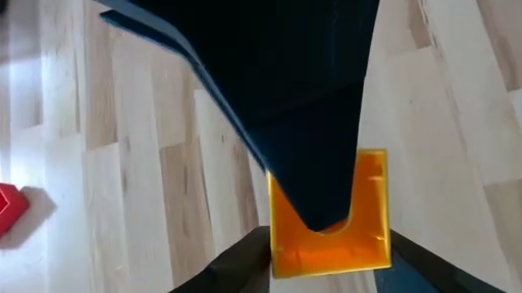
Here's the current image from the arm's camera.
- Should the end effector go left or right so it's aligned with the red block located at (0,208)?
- From what I can see, left.
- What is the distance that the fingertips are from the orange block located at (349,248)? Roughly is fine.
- I estimate 22 millimeters.
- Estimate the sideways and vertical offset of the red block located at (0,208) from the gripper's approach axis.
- It's 312 millimeters to the left and 80 millimeters down.
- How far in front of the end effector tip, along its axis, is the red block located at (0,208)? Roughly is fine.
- Roughly 210 millimeters ahead of the tips.
